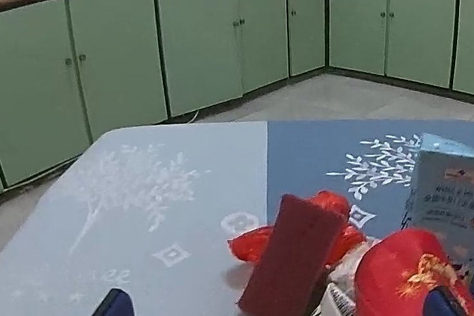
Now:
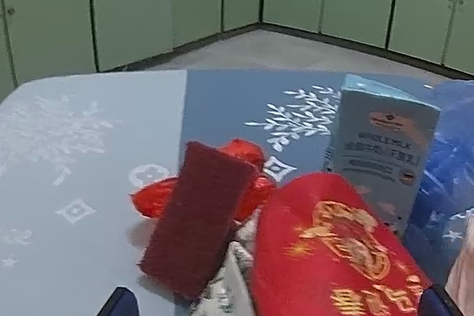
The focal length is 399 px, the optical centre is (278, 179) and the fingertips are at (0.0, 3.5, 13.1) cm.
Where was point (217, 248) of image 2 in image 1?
[311, 289]
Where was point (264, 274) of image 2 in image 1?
[374, 311]
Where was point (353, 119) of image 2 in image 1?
[431, 175]
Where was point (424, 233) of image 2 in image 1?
out of view
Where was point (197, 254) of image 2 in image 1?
[292, 294]
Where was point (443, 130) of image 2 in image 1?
out of view
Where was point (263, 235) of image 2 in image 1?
[370, 279]
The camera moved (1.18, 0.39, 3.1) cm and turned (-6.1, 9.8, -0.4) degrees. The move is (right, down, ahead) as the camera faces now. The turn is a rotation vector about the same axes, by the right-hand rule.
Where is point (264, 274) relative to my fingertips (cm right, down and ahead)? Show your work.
Same point in image 1: (374, 311)
Lens distortion: too large to triangulate
Depth by eye: about 13.4 cm
Right of the camera = (x - centre x) * depth / focal length = (264 - 278) * 13.4 / 399 = -0.5 cm
Down from the camera = (y - centre y) * depth / focal length = (274 - 179) * 13.4 / 399 = 3.2 cm
Offset = (right, down, depth) - fingertips = (-0.5, 3.2, 13.4) - (0.0, 3.5, 13.1) = (-0.5, -0.3, 0.3) cm
Between the fingers? yes
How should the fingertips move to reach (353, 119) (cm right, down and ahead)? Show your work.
Same point in image 1: (431, 175)
Lens distortion: too large to triangulate
Depth by eye: about 19.1 cm
Right of the camera: about 3.7 cm
Down from the camera: about -3.0 cm
Offset = (right, down, depth) - fingertips = (3.7, -3.0, 19.1) - (0.0, 3.5, 13.1) = (3.7, -6.5, 6.0) cm
Between the fingers? no
